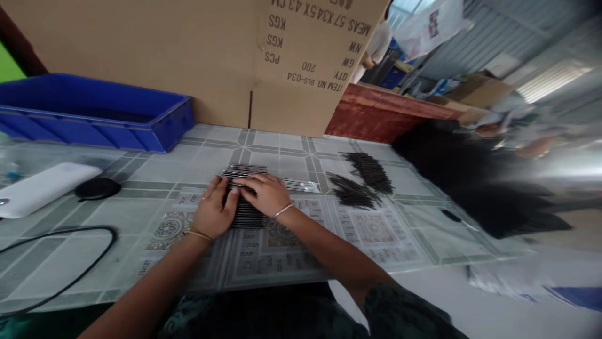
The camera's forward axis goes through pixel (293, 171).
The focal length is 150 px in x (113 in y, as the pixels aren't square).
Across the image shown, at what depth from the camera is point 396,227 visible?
0.446 meters

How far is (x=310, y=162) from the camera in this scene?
1.917 ft

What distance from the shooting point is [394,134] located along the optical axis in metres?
0.821

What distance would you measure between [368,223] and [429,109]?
0.762 metres

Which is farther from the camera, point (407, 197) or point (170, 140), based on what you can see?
point (407, 197)

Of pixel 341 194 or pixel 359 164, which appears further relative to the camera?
pixel 359 164

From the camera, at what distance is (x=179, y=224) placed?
315mm

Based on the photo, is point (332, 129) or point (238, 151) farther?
point (332, 129)

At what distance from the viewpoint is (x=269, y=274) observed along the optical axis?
285 millimetres

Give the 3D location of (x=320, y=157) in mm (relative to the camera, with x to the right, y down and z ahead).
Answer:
(112, -79, 627)

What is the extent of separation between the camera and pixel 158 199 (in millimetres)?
342

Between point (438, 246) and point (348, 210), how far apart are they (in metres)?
0.293

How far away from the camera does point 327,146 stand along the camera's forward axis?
2.321 feet

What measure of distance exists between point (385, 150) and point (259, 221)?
821 millimetres

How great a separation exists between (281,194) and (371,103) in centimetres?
67.4

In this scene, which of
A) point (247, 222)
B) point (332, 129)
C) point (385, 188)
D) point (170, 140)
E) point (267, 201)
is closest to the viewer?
point (267, 201)

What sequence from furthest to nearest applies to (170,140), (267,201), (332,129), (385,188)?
1. (332,129)
2. (385,188)
3. (170,140)
4. (267,201)

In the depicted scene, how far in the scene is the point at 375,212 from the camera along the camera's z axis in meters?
0.469

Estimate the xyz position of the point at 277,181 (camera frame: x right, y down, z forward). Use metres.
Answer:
(-0.037, 0.029, 0.336)

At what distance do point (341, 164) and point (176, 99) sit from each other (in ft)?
2.114

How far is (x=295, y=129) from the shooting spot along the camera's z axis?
689mm

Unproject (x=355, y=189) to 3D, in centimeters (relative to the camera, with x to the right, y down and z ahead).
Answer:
(21.3, 8.4, 52.0)

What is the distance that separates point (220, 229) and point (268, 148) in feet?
1.356
